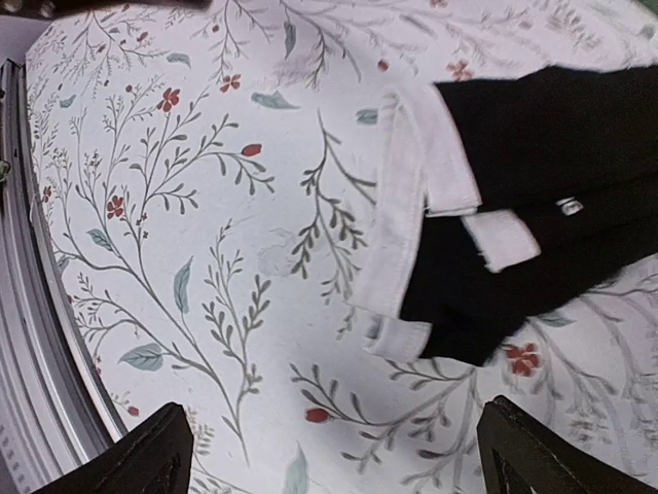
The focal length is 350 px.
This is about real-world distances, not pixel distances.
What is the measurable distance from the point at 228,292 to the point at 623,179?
0.186 metres

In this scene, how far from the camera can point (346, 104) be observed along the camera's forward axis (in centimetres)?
17.1

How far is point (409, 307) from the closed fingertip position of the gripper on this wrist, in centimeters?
4.9

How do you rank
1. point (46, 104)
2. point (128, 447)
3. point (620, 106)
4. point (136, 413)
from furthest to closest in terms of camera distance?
point (46, 104) > point (136, 413) > point (620, 106) > point (128, 447)

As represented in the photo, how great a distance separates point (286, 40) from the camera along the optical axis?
0.625 feet

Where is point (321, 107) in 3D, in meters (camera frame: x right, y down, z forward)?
(-0.005, -0.071, 0.173)

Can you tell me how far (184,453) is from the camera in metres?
0.086

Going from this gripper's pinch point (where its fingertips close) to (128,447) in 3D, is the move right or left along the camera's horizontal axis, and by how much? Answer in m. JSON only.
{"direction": "left", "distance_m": 0.049}

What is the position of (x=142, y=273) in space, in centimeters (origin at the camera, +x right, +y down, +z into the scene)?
(-10.3, 1.6, 17.2)

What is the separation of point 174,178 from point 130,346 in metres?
0.097

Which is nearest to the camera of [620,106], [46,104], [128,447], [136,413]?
[128,447]

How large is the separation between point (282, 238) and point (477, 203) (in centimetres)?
8.7

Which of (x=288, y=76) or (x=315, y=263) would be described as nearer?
(x=315, y=263)

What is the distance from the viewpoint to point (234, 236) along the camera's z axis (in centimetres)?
16.6

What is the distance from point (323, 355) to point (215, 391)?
56 mm

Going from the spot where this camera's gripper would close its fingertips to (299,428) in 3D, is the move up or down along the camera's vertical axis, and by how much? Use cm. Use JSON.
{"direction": "down", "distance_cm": 2.8}

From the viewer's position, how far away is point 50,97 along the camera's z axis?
245 millimetres

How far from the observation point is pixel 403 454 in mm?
128

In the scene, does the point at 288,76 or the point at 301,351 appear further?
the point at 288,76

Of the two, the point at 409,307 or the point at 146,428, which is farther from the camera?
the point at 409,307

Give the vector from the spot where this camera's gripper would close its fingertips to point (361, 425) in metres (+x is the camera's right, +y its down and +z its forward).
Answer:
(0.012, 0.024, 0.041)

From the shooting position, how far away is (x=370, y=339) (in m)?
0.139

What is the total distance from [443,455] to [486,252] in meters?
0.087

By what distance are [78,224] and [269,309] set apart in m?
0.152

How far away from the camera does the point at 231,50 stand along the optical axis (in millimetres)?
198

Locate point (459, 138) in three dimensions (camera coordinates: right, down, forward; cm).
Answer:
(5.1, -4.2, 12.9)

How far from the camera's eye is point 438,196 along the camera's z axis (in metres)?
0.127
